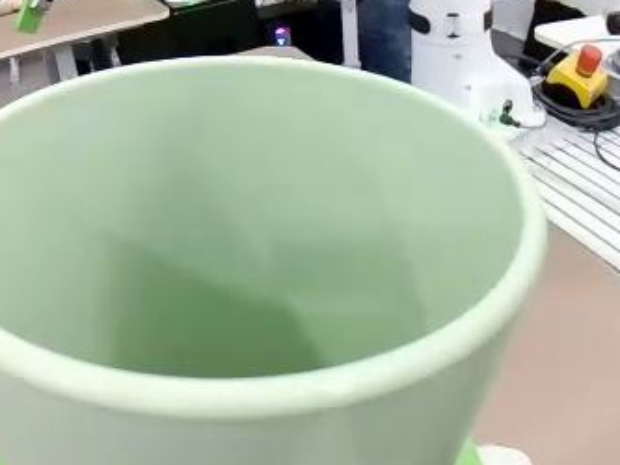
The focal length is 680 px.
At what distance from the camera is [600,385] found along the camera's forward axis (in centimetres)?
38.2

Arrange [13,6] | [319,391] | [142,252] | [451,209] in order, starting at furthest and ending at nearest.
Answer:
1. [13,6]
2. [142,252]
3. [451,209]
4. [319,391]

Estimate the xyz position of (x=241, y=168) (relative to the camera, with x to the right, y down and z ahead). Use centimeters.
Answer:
(-1.3, -1.3, 13.2)

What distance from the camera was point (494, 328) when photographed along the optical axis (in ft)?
0.23

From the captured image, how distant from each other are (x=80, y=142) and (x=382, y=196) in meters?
0.06

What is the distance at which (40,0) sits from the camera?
552mm

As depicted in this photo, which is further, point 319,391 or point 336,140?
point 336,140

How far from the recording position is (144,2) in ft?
5.82

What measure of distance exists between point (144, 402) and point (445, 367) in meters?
0.03

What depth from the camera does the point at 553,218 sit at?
2.579 ft

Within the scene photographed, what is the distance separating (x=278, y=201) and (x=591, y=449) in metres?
0.29

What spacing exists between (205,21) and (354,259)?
1738 mm

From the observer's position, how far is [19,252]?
10.8 centimetres

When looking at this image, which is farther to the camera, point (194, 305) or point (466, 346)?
point (194, 305)

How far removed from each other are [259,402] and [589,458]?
339mm

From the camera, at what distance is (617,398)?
0.37 m

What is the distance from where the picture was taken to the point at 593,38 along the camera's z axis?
1176 mm

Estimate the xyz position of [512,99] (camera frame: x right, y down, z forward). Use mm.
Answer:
(293, -187, 925)

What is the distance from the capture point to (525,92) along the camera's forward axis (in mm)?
935

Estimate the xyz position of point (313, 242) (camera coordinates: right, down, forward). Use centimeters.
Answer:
(0.1, 0.2, 13.6)

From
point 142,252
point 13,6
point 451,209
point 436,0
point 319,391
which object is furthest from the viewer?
point 13,6

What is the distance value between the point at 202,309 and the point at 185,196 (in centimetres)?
2.7

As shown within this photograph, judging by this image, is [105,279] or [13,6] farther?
[13,6]
